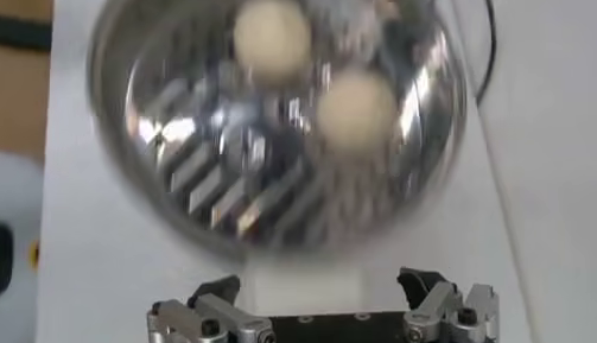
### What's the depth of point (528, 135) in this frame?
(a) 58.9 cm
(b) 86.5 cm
(a) 58.9 cm

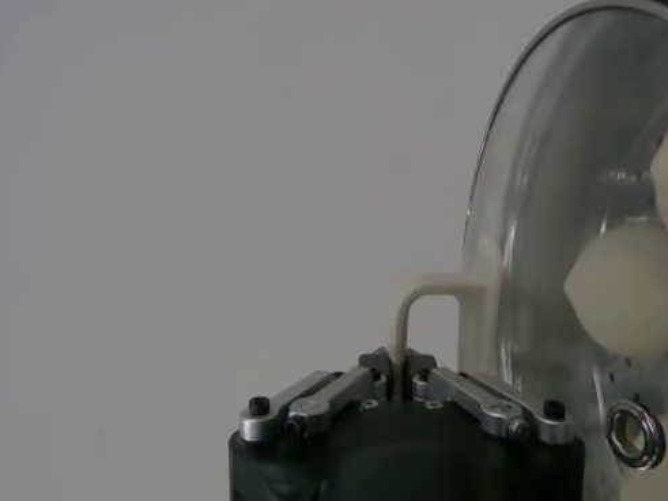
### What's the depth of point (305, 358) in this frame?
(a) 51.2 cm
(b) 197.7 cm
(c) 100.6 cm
(a) 51.2 cm

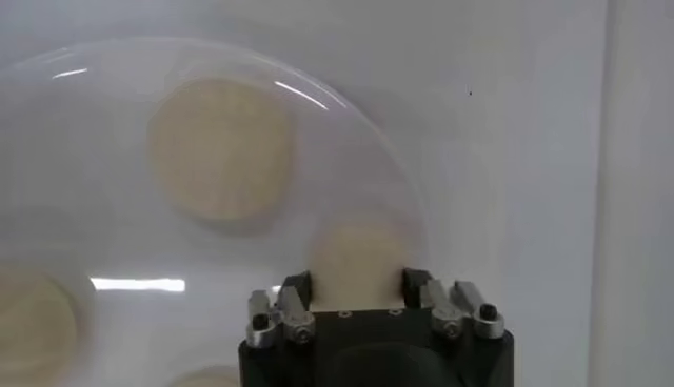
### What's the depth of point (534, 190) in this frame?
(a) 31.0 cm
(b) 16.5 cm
(a) 31.0 cm

